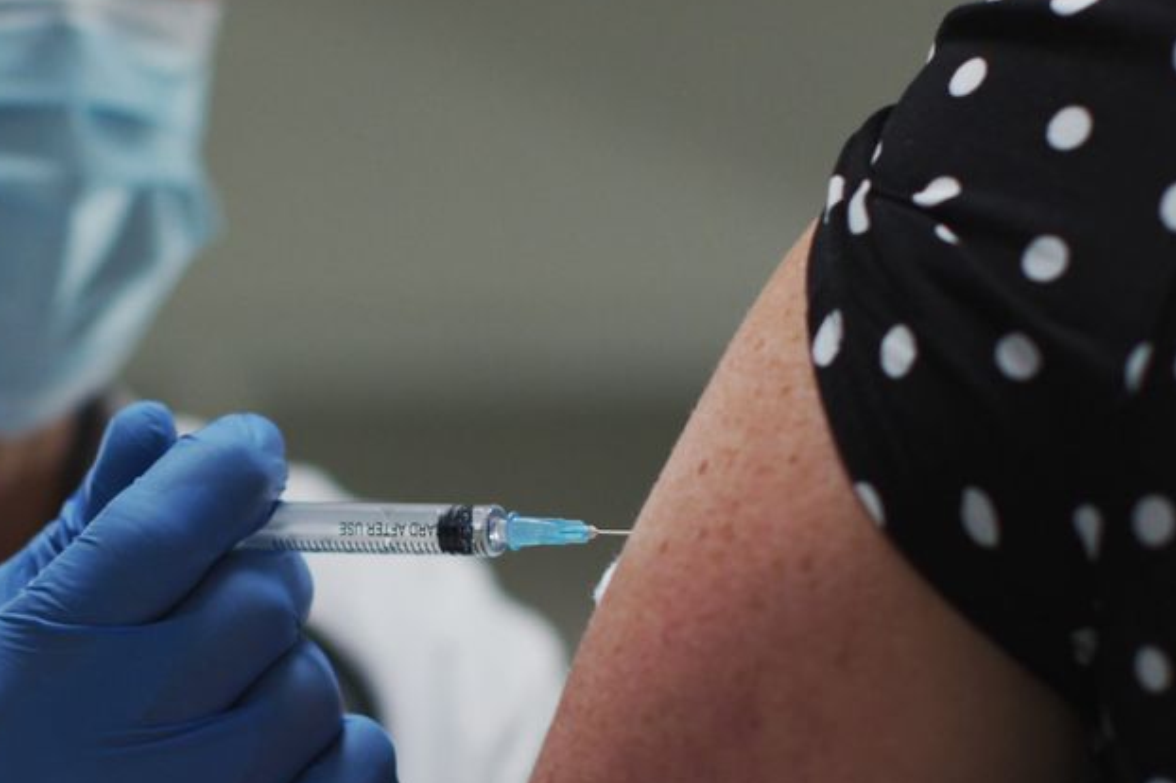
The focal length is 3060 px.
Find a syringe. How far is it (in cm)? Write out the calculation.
Pixel: (415, 528)
Edges: (250, 536), (626, 532)
Apparent span = √((626 − 250)² + (536 − 532)²) = 376 px
True span ≈ 6.8 cm
Depth = focal length × true span ÷ apparent span = 3060 × 6.8 ÷ 376 = 55.3 cm
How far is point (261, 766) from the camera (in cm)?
56.8
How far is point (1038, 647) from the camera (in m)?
0.453
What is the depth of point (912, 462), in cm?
45.2
